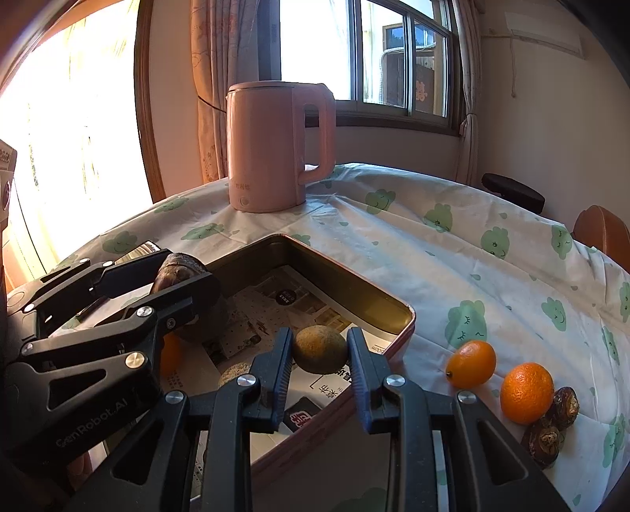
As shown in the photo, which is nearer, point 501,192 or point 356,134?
point 356,134

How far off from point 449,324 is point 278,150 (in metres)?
0.32

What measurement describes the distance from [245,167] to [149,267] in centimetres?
27.4

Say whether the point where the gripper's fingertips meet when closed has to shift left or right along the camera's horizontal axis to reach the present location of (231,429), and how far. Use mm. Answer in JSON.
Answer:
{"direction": "left", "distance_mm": 26}

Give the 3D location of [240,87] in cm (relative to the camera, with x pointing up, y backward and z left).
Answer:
(27.2, -26.8, 11.5)

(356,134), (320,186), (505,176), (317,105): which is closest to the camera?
(317,105)

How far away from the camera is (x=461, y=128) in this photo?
5.254ft

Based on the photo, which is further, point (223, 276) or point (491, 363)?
point (223, 276)

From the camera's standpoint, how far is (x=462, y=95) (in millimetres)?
1423

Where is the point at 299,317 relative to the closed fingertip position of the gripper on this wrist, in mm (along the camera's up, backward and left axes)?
(-2, -69, 16)

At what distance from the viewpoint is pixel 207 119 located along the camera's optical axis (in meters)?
0.73

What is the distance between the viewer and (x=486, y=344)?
5.30 inches

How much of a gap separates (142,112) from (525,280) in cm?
122.7

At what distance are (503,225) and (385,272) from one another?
8.14 inches

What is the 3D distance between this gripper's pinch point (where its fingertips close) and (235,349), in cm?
8.1

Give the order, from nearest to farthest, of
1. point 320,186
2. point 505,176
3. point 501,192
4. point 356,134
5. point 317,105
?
point 317,105 → point 320,186 → point 356,134 → point 501,192 → point 505,176

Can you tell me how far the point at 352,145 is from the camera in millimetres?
1241

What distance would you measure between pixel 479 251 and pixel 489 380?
0.620ft

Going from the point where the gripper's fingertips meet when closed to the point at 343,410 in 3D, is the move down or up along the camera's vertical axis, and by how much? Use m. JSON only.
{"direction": "down", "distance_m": 0.034}

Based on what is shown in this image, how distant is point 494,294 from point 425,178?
0.22 metres

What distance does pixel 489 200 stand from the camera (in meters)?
0.29

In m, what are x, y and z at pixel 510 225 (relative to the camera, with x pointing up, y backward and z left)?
(0.065, -0.260, -0.276)

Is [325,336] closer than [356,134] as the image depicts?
Yes

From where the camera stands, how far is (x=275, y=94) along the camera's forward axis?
0.28 metres

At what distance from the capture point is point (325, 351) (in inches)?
4.11

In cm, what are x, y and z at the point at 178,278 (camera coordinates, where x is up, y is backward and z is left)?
(-0.4, -11.4, 7.4)

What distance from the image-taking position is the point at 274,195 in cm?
36.9
